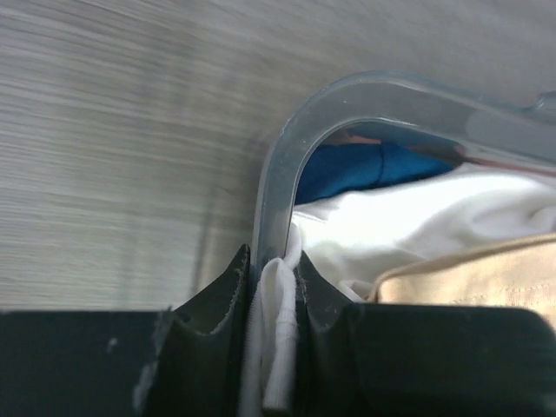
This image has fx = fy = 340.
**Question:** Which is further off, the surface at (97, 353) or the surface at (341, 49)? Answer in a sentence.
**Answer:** It's the surface at (341, 49).

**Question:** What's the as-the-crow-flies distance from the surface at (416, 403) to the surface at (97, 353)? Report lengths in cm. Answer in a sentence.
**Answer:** It comes to 2.9 centimeters.

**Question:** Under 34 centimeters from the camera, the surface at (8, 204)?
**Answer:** yes

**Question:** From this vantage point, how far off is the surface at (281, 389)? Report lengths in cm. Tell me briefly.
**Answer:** About 7.4 centimeters from the camera.

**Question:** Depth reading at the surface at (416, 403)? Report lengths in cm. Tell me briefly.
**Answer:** About 2.9 centimeters.

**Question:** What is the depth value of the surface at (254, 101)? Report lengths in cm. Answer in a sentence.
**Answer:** I'd say 18.0 centimeters.

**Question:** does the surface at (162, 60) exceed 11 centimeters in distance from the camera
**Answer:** yes

